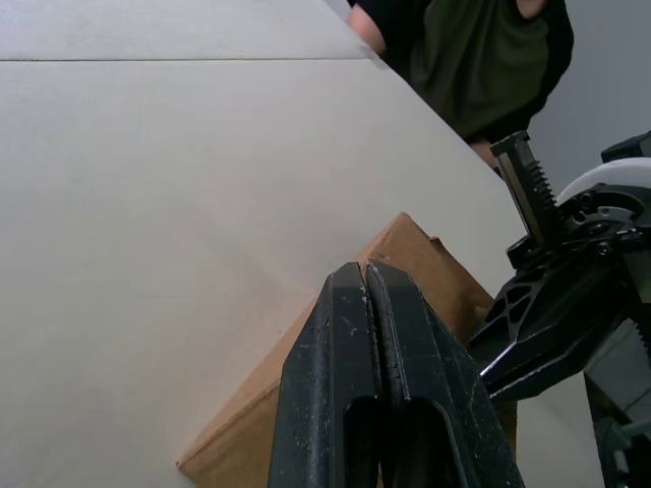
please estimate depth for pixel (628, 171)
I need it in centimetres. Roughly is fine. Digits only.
14
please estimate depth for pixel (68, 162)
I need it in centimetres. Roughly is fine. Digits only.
16
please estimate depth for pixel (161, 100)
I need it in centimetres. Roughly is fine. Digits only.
22
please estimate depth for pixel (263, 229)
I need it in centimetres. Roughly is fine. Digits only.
20
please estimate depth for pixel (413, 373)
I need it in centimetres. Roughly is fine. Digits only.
6
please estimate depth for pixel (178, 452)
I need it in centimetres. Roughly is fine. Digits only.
12
